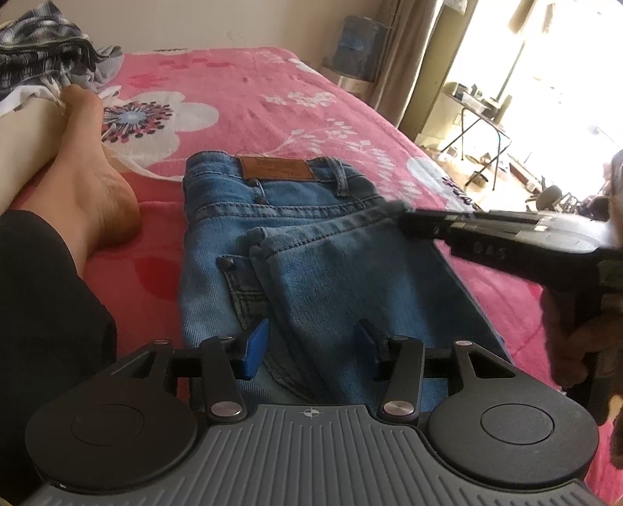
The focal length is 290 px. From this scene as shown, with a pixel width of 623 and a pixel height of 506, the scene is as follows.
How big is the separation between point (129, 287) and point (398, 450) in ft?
0.658

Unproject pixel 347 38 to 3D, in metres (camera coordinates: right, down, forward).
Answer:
(0.202, -1.259, 1.344)

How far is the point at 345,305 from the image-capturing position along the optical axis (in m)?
0.165

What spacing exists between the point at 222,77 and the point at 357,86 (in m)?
1.277

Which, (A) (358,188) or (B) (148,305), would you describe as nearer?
(B) (148,305)

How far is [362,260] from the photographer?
0.186 meters

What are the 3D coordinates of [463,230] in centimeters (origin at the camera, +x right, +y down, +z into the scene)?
(7.9, -1.3, 13.8)

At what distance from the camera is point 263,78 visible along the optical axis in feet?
1.756

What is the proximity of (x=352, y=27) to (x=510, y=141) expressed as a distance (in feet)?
3.933

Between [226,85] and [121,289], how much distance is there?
0.442m

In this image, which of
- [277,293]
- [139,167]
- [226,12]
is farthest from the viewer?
[226,12]

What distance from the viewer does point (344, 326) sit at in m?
0.157

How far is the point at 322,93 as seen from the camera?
52.2 cm

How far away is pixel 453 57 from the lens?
4.489ft

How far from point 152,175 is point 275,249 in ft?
0.590

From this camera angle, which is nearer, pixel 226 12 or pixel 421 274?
pixel 421 274

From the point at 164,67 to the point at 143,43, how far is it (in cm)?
104.4

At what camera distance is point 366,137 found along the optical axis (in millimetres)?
416

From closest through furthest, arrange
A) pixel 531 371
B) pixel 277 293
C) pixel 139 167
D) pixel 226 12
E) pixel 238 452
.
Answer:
pixel 238 452, pixel 277 293, pixel 531 371, pixel 139 167, pixel 226 12

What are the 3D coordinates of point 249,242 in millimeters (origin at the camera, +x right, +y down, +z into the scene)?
(-39, -8, 177)

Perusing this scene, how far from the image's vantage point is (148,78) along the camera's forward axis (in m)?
0.438

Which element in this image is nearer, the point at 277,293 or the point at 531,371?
the point at 277,293

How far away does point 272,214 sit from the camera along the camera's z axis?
0.203 meters
